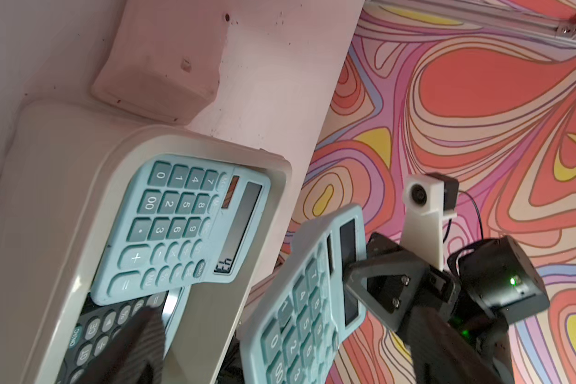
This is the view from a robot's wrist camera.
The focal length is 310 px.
### The pale face-down calculator — how far ahead of the fingertips along the approach axis?
23.9 cm.

### to point at the pale face-down calculator how must the gripper move in left right and up down
Left 12.7 cm; up 5.0 cm.

